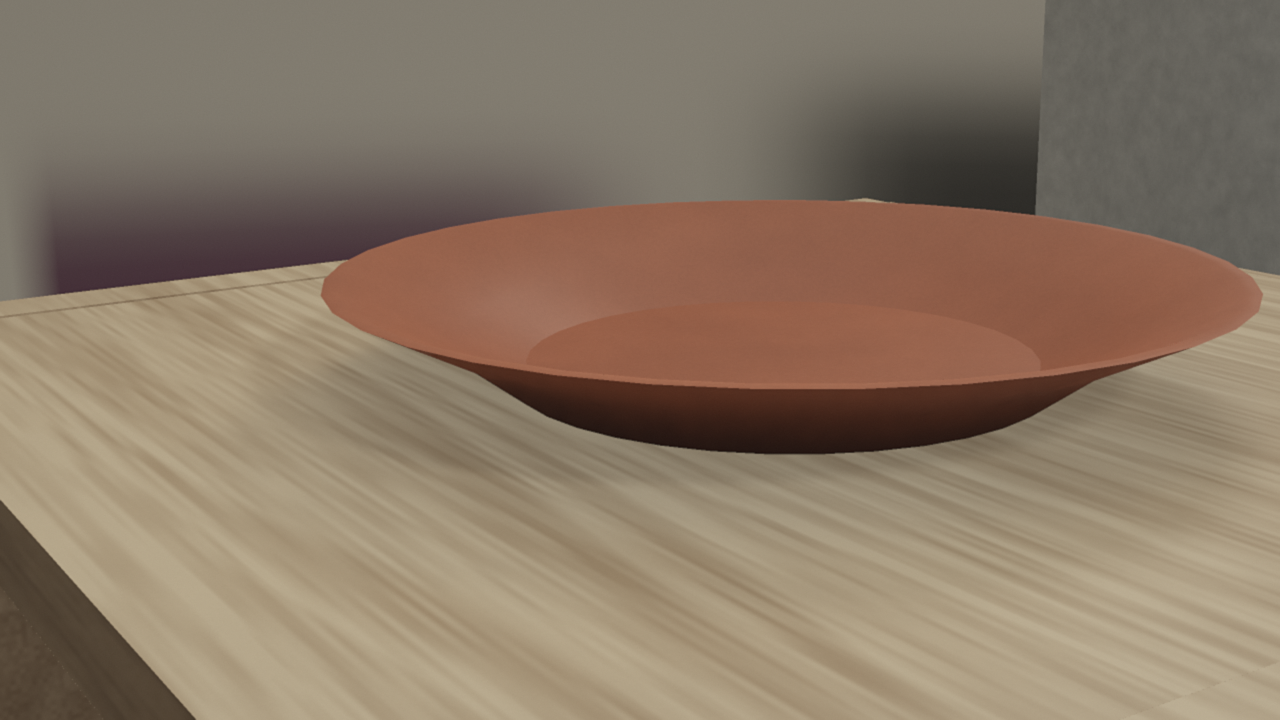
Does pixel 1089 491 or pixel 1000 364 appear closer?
pixel 1089 491

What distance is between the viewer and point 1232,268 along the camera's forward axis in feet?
1.106

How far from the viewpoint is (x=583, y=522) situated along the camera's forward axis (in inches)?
10.26

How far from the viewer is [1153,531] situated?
25.4cm

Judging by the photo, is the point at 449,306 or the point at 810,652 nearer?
the point at 810,652

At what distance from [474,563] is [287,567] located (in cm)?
2.7

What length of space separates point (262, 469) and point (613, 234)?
142 millimetres

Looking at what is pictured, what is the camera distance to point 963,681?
20.5cm

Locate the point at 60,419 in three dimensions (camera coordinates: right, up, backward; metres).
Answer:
(-0.108, -0.011, -0.319)

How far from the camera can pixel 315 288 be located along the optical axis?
433mm

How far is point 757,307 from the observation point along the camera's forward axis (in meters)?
0.387

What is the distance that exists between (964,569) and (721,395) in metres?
0.046

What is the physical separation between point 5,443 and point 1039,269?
0.713ft

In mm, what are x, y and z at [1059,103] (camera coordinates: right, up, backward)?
(1327, 812, -5415)

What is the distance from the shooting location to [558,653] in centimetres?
21.4

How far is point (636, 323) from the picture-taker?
0.373 metres

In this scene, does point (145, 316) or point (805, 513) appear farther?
point (145, 316)
